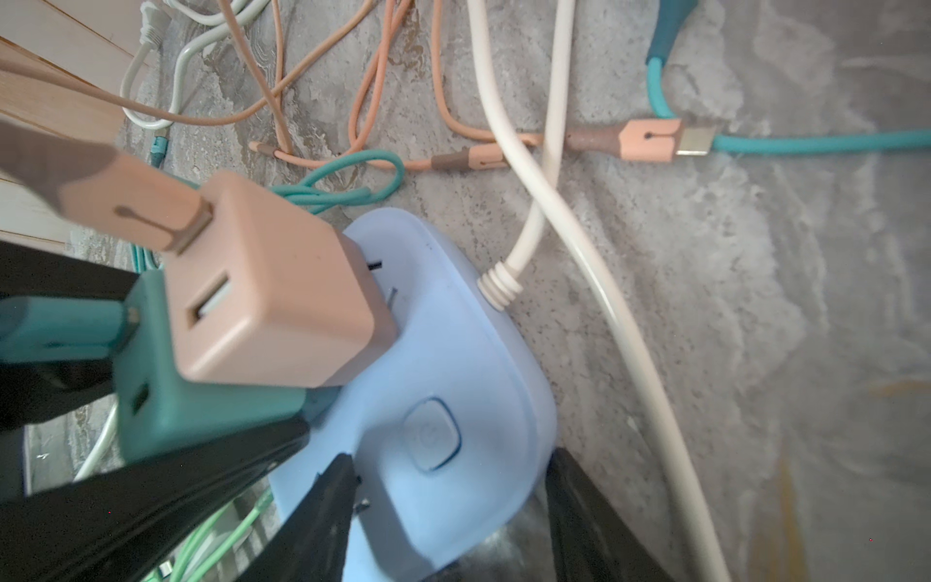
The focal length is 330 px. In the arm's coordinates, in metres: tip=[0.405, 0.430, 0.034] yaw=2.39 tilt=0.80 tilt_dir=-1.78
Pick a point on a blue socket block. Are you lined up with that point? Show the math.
Blue socket block: at (176, 413)
Going straight down, the gripper lands at: (439, 470)
Error right in the image: about -0.031 m
Error up in the image: about 0.020 m
Image right, in the arm's axes = (cos(yaw), sin(yaw)) = (cos(2.39), sin(2.39)) = (-0.731, 0.683)
Image up, in the arm's axes = (-sin(yaw), cos(yaw)) = (-0.683, -0.731)
Move = error right * image right + error up * image up = -0.031 * (-0.731, 0.683) + 0.020 * (-0.683, -0.731) = (0.009, -0.036) m
New position = tip + move = (0.405, 0.430) + (0.009, -0.036) = (0.414, 0.394) m
Distance to move = sqrt(0.009^2 + (-0.036)^2) = 0.037 m
Lined up (within 0.02 m)? 0.037 >= 0.02, so no
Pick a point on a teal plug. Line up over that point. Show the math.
Teal plug: at (664, 33)
Going straight down, the gripper lands at: (439, 470)
Error right in the image: about 0.069 m
Error up in the image: about 0.115 m
Image right, in the arm's axes = (cos(yaw), sin(yaw)) = (cos(2.39), sin(2.39)) = (-0.731, 0.683)
Image up, in the arm's axes = (-sin(yaw), cos(yaw)) = (-0.683, -0.731)
Move = error right * image right + error up * image up = 0.069 * (-0.731, 0.683) + 0.115 * (-0.683, -0.731) = (-0.129, -0.037) m
New position = tip + move = (0.405, 0.430) + (-0.129, -0.037) = (0.276, 0.393) m
Distance to move = sqrt((-0.129)^2 + (-0.037)^2) = 0.134 m
Lined up already (within 0.02 m)? 0.134 >= 0.02, so no
